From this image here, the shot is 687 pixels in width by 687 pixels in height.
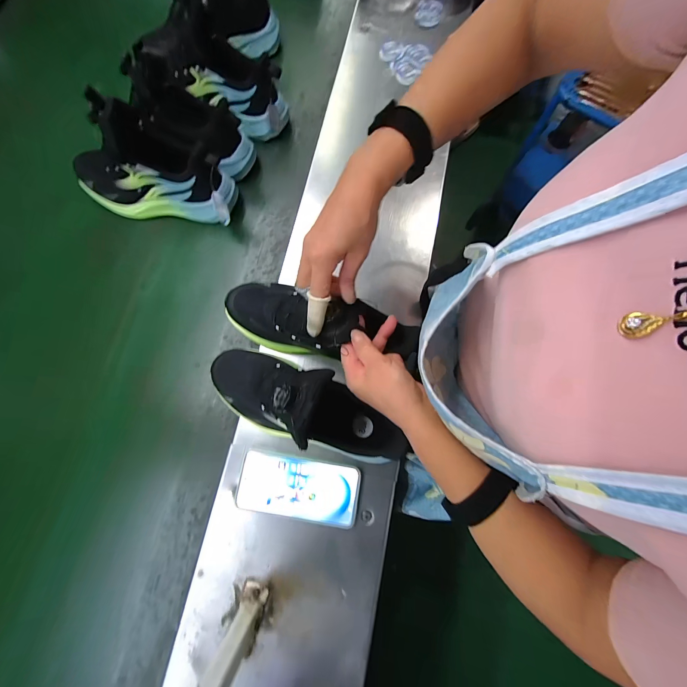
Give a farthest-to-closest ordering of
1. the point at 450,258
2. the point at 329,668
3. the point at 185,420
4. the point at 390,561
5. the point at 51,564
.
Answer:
the point at 450,258 → the point at 390,561 → the point at 185,420 → the point at 51,564 → the point at 329,668

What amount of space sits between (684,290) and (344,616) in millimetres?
467

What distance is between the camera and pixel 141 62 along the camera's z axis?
0.408 metres

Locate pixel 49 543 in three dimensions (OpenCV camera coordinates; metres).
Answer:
(-0.500, 0.340, 0.505)

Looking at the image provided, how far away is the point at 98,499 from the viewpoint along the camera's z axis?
1.926 feet

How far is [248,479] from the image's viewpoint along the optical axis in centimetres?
40.1

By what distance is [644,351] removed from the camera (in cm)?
14.1

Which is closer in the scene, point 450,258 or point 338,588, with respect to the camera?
point 338,588

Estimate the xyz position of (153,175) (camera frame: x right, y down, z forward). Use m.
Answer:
(-0.285, -0.252, 0.445)

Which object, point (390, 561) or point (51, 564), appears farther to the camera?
point (390, 561)

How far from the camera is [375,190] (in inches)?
10.36

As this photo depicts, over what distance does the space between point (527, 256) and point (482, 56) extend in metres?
0.183

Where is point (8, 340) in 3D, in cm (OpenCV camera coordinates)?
(-70.2, -0.7, 62.3)

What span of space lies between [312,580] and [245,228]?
1.804ft

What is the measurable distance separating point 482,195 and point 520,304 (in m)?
1.205

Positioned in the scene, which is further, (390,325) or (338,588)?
(338,588)

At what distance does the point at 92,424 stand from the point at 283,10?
3.256 ft

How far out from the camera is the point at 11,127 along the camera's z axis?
682 millimetres

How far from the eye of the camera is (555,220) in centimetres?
17.5

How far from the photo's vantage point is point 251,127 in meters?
0.532

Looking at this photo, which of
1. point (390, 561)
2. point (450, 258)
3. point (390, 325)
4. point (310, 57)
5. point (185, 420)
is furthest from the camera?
point (450, 258)

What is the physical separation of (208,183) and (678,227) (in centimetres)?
51.2

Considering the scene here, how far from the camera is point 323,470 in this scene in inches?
15.90
